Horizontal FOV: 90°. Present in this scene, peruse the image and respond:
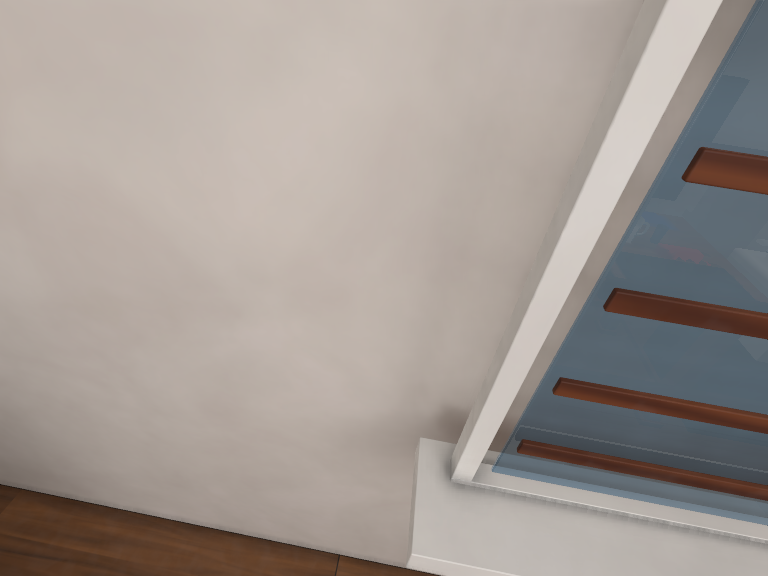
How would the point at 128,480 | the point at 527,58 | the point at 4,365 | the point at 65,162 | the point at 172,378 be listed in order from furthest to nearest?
the point at 128,480 → the point at 4,365 → the point at 172,378 → the point at 65,162 → the point at 527,58

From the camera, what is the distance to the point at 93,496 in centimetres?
125.5

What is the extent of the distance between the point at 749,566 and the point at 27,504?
6.127 feet

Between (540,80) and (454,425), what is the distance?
60.1 centimetres

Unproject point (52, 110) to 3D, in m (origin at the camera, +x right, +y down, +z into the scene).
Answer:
(-0.413, -0.221, 0.478)

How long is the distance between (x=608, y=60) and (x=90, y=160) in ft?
2.054

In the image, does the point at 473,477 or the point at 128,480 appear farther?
the point at 128,480

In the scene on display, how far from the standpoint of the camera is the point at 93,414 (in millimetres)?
927

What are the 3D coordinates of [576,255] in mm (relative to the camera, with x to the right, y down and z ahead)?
(163, -28, 326)

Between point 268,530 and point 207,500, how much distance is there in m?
0.223

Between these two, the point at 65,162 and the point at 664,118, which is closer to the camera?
the point at 664,118

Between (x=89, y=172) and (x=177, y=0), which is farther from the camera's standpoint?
(x=89, y=172)

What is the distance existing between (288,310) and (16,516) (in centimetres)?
138.8

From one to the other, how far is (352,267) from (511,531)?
1.413 ft

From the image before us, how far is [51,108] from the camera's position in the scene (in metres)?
0.477

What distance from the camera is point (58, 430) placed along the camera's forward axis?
1.004 meters

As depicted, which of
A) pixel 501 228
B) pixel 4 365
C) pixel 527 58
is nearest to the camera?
pixel 527 58

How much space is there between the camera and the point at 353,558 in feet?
4.105

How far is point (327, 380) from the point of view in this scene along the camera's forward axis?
28.43 inches

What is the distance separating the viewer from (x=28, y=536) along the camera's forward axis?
3.942 ft

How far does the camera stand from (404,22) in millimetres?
373

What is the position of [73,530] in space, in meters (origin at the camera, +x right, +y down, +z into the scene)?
(-0.992, 0.775, 1.227)

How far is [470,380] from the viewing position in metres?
0.667
